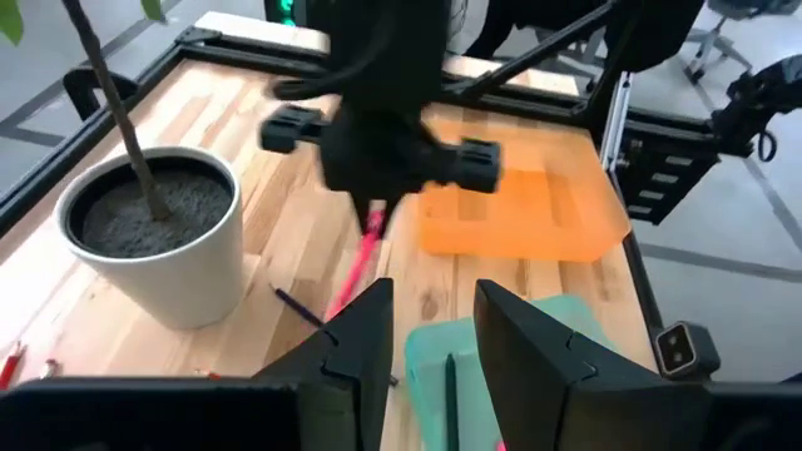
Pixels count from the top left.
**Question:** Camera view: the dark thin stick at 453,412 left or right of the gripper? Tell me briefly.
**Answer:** The dark thin stick at 453,412? right.

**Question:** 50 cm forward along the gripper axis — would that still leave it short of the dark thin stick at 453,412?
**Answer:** no

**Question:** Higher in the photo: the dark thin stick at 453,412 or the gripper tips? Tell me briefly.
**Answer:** The gripper tips are higher in the photo.

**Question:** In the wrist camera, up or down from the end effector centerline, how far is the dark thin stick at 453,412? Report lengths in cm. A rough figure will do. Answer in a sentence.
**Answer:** Go 23 cm down.

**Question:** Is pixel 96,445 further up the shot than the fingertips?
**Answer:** No.

